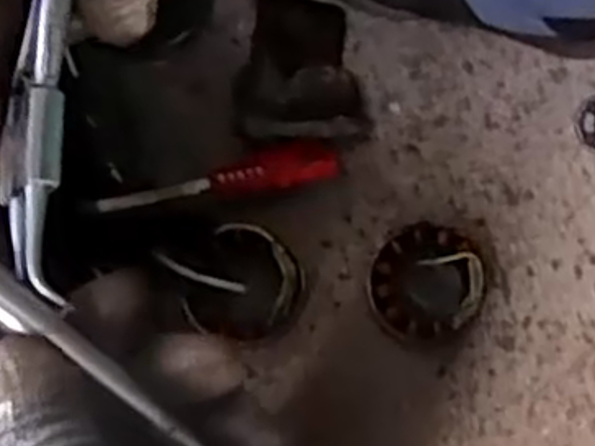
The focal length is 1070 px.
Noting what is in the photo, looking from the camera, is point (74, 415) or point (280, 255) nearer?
point (74, 415)

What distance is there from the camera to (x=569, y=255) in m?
0.79

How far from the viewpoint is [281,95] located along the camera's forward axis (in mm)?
808

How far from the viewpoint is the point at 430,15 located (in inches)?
32.02

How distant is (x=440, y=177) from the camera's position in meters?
0.82

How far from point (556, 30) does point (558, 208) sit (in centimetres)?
13.5

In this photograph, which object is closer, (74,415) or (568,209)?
(74,415)

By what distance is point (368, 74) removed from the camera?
2.735 ft

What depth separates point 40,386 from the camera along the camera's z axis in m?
0.25

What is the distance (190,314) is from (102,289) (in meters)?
0.50

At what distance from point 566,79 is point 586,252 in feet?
0.46

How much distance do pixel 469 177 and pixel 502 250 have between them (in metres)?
0.06

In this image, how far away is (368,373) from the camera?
2.590 ft

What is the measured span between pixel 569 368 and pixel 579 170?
0.15 meters

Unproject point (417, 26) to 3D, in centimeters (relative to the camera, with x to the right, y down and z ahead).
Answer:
(9.6, -15.7, 84.7)

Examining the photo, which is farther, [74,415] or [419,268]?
[419,268]

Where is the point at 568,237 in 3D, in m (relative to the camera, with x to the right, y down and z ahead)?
(0.205, 0.011, 0.797)

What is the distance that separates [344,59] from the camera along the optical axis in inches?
32.83

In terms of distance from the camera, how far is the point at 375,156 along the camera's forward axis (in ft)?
2.70

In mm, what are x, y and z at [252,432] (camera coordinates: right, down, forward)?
(-11, 51, 265)

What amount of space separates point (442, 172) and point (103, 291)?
0.57 metres
